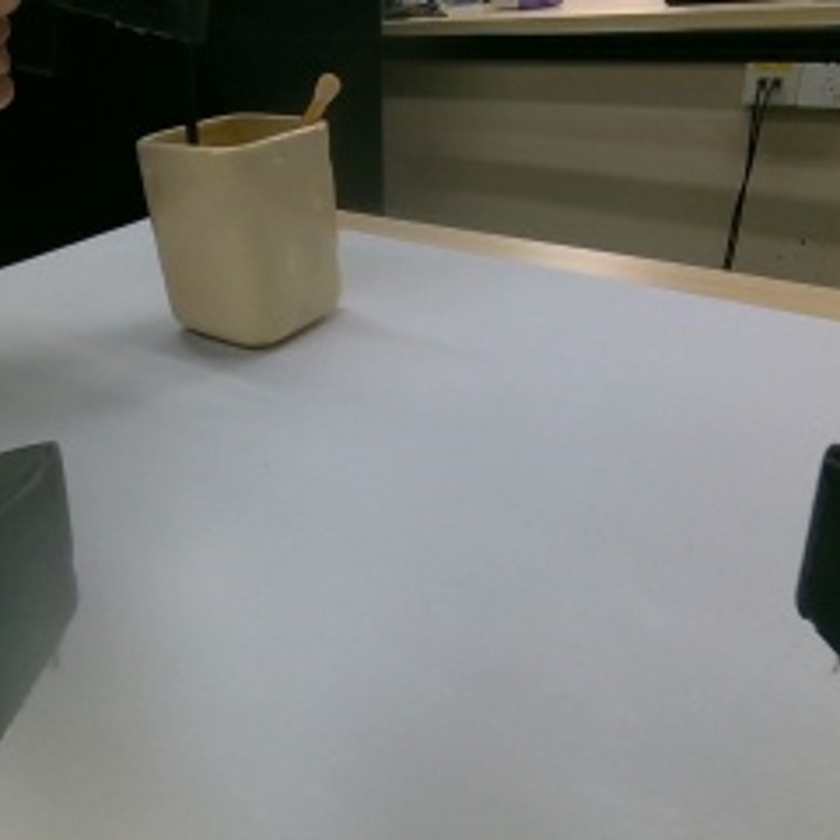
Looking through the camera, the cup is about thirty-seven centimetres away.
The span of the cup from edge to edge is ten centimetres.
